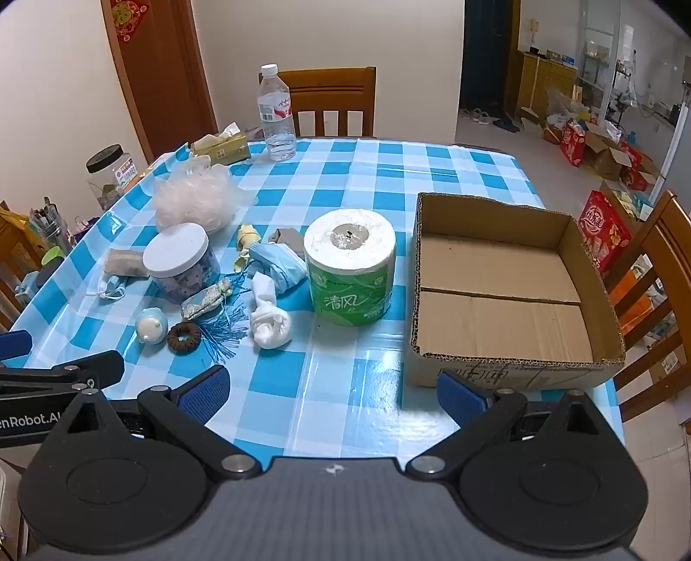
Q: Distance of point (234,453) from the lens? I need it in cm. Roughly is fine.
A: Depth: 6 cm.
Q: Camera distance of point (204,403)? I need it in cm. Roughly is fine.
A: 11 cm, roughly.
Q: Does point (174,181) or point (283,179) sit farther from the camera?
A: Point (283,179).
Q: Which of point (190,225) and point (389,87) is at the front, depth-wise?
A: Point (190,225), it seems.
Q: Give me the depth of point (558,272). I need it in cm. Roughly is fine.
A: It's about 39 cm away.
